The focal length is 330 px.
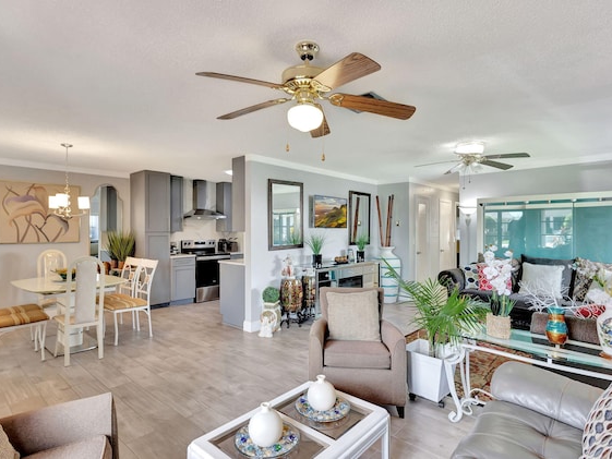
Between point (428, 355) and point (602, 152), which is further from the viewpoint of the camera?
point (602, 152)

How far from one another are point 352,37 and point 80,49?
1565mm

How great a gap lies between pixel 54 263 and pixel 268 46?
4737mm

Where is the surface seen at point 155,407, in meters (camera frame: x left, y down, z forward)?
(1.19, 1.41, 2.64)

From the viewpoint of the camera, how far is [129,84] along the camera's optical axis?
2.39 metres

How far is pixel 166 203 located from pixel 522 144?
5679 millimetres

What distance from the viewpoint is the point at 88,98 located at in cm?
264

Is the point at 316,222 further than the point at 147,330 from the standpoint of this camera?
Yes

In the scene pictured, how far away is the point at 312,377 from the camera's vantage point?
2615mm

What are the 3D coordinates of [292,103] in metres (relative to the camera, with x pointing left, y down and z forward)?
(0.11, -1.04, 2.74)

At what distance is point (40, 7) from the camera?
156 centimetres

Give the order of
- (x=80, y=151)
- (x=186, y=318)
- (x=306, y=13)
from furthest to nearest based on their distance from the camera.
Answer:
(x=186, y=318) > (x=80, y=151) > (x=306, y=13)

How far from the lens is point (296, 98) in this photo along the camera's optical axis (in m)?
2.06

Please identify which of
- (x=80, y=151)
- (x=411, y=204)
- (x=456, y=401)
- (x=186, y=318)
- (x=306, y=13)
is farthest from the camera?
(x=411, y=204)

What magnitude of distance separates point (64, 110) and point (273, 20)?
2295 millimetres

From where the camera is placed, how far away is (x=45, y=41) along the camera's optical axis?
1.86 m

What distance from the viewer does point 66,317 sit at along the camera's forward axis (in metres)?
3.52

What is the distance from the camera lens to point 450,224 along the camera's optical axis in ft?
27.8

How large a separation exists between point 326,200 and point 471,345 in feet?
12.2

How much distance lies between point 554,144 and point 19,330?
7.51 metres

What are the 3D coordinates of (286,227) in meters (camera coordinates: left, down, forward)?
(0.31, -0.03, 5.23)

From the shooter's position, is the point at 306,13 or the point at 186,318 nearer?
the point at 306,13

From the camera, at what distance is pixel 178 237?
6839mm
